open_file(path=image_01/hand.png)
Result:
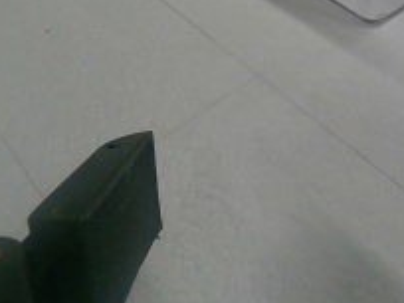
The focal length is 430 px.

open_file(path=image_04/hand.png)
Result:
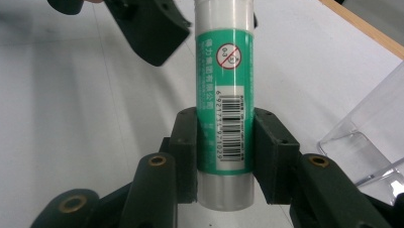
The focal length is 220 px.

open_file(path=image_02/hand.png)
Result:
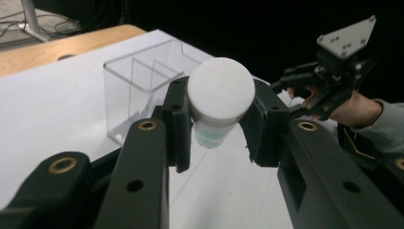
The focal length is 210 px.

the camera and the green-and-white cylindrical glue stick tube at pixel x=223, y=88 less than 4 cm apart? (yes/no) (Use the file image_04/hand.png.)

No

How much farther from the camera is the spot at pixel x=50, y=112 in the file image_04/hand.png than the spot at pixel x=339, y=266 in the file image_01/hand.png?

4.6 cm

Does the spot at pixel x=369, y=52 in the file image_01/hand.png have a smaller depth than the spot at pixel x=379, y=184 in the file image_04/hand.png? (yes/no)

No

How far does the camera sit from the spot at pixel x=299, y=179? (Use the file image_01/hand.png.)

~14.9 cm

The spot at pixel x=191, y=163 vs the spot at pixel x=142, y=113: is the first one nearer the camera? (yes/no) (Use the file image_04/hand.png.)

Yes

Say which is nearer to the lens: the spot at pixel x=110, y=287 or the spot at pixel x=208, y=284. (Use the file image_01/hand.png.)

The spot at pixel x=110, y=287

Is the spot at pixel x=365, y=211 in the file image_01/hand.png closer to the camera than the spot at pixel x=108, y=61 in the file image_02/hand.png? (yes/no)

Yes

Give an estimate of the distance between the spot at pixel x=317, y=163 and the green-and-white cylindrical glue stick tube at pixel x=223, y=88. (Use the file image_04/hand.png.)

~4.3 cm

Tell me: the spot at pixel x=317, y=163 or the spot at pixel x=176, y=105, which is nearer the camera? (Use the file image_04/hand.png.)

The spot at pixel x=317, y=163

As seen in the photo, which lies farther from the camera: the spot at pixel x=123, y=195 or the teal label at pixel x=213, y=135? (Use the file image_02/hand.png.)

The teal label at pixel x=213, y=135

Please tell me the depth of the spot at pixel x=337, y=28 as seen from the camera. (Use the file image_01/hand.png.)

~19.1 cm

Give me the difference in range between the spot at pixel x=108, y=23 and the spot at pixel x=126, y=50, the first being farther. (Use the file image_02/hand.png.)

~112.8 cm

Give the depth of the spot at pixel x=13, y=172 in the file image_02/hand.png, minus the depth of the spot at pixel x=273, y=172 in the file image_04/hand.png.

12.7 cm

